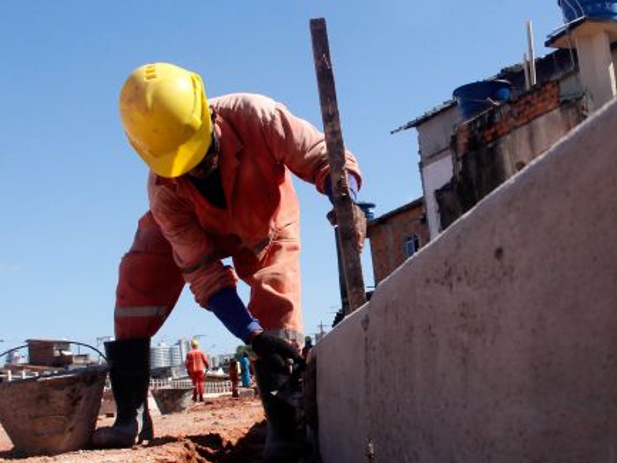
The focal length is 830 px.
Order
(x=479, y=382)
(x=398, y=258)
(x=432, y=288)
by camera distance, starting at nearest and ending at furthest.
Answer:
(x=479, y=382)
(x=432, y=288)
(x=398, y=258)

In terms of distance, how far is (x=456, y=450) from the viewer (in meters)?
1.83

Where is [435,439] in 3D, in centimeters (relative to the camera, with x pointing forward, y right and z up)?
(201, 31, -51)

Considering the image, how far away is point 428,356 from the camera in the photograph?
80.5 inches

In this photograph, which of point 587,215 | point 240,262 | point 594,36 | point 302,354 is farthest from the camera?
point 594,36

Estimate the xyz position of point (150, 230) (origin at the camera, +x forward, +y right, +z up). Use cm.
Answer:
(632, -118, 1)

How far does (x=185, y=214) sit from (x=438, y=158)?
73.7ft

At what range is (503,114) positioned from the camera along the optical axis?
17.9 m

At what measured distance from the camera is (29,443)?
18.9 feet

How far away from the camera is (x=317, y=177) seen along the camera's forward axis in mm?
5286

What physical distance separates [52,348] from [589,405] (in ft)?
31.7

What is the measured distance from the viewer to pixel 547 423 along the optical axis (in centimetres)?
134

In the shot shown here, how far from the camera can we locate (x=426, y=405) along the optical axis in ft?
6.83

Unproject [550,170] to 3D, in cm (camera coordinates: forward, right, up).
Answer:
(130, 38, 10)

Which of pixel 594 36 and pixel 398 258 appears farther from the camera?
pixel 398 258

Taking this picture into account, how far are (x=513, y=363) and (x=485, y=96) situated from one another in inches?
770

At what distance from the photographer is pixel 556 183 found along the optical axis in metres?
1.27

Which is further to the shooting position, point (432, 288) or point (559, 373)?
point (432, 288)

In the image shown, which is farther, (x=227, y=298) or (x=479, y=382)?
(x=227, y=298)

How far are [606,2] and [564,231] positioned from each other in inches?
715

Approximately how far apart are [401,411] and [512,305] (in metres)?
1.00

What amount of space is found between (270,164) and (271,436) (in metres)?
1.73

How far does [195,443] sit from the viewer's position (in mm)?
5694
